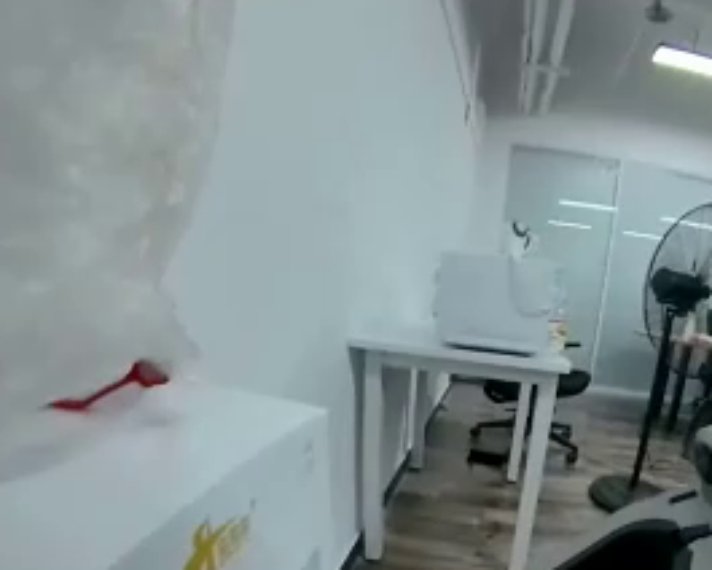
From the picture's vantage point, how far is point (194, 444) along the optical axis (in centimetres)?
22.2

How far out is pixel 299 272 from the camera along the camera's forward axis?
0.901 meters

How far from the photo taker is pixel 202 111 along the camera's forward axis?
221 mm

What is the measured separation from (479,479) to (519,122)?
336.7 cm

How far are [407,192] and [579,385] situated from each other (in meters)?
1.517

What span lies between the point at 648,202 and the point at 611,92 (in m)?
1.153

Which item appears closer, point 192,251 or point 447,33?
point 192,251

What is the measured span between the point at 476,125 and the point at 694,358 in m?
2.613

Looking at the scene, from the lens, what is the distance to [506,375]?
104.7cm

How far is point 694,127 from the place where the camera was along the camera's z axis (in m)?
3.084

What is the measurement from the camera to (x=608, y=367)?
3325 millimetres

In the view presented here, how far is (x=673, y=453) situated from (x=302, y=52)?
9.355ft

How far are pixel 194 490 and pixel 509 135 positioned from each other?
4.206m

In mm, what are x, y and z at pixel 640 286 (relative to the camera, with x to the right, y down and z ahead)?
(2615, -114, 3223)

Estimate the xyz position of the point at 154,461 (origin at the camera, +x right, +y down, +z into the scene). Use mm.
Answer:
(-109, 84, 199)

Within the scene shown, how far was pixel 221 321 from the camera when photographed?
2.175 ft

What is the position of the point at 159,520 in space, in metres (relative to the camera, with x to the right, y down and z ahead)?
(-0.086, 0.089, 0.149)

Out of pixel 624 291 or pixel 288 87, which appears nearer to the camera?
pixel 288 87

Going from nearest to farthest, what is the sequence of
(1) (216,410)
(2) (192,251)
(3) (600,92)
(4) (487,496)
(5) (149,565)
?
(5) (149,565) → (1) (216,410) → (2) (192,251) → (4) (487,496) → (3) (600,92)

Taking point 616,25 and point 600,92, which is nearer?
point 616,25

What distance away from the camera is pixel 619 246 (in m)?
3.332

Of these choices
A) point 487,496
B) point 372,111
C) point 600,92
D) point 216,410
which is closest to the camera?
point 216,410

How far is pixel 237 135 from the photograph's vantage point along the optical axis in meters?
0.665
